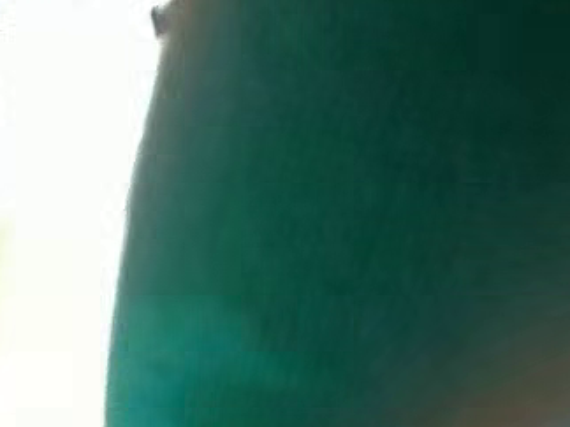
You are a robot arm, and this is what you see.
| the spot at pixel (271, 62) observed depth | 4.8 cm. |
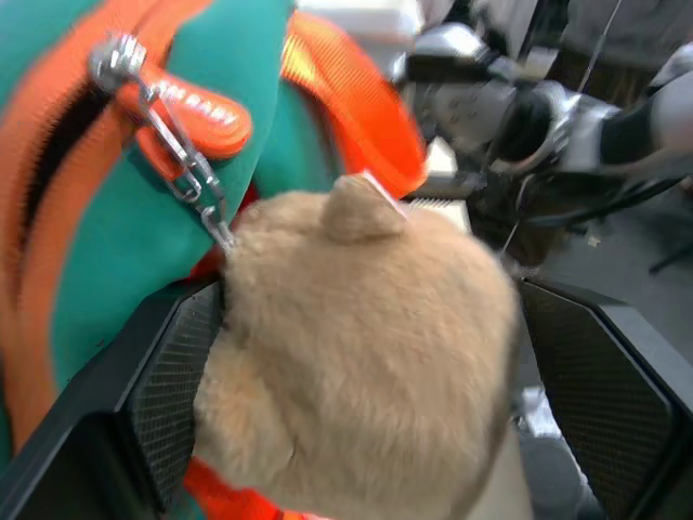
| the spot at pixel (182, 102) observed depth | 8.0 cm. |
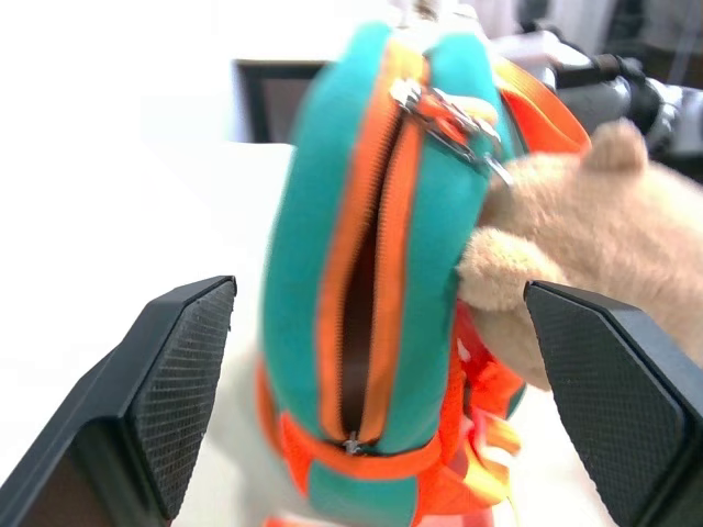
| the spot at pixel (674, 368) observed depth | 6.3 cm. |
